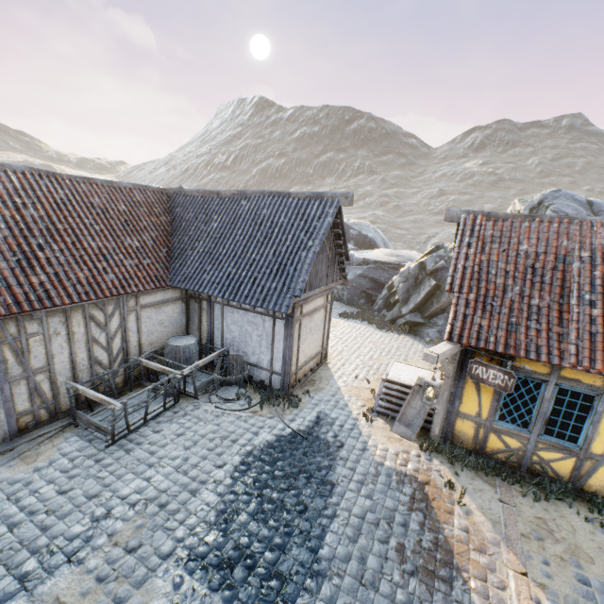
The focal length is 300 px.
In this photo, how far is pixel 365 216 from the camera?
187 feet

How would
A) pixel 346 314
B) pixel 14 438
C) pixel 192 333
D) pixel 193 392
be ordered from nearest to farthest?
pixel 14 438
pixel 193 392
pixel 192 333
pixel 346 314

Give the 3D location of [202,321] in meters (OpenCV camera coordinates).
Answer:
(-3.44, 0.67, 10.42)

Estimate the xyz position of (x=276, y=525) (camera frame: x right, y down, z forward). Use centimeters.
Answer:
(-45, 398, 538)

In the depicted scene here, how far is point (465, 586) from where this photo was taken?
15.4 ft

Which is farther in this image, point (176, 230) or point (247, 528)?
point (176, 230)

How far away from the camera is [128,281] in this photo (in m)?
8.47

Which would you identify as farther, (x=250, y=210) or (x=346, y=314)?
(x=346, y=314)

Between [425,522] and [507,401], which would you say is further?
[507,401]

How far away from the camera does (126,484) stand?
593 centimetres

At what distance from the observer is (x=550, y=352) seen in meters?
6.06

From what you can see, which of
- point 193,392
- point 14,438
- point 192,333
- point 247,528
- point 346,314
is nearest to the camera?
point 247,528

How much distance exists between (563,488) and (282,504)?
611cm

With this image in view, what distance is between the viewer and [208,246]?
32.3ft

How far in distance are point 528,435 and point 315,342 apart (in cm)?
618

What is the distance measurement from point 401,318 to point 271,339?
9506mm

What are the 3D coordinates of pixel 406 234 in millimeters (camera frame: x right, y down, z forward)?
(17740, -11479, 51375)

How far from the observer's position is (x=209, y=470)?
6414 mm

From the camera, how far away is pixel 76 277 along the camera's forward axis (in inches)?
297

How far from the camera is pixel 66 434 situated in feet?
23.2

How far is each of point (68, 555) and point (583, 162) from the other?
11431cm

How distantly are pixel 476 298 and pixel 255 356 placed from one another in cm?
637

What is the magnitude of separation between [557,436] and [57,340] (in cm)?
1146
